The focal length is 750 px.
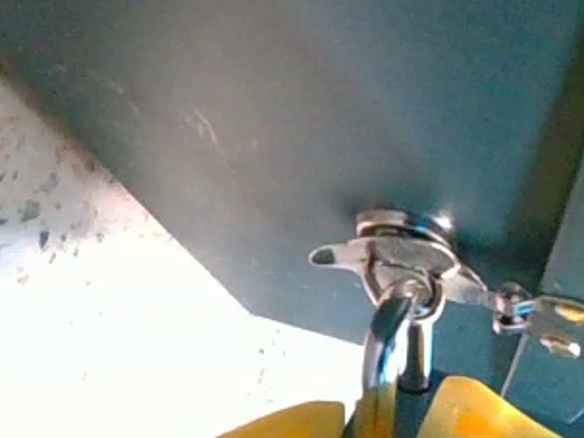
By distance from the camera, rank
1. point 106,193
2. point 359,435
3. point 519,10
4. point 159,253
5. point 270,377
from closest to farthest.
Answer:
point 519,10 < point 359,435 < point 106,193 < point 159,253 < point 270,377

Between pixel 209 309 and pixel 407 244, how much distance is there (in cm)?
9.6

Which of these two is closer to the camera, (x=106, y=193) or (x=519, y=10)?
(x=519, y=10)

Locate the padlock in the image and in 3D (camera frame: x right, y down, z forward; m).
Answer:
(394, 334), at (0.010, 0.012, 0.077)

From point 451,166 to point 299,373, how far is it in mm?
197

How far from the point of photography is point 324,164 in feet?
0.25

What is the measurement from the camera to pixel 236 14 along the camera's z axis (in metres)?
0.06

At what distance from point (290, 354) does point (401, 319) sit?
16.1 centimetres

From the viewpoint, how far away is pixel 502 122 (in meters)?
0.06

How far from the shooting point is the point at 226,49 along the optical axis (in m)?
0.06

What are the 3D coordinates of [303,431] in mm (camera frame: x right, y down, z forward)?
(1, 22, 81)

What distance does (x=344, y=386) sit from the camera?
0.33 m

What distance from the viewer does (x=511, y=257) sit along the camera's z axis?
0.258ft

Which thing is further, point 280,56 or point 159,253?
point 159,253

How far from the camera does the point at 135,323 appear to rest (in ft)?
0.45

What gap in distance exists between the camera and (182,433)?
173 mm

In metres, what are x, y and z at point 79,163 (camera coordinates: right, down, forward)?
(-0.029, -0.008, 0.108)
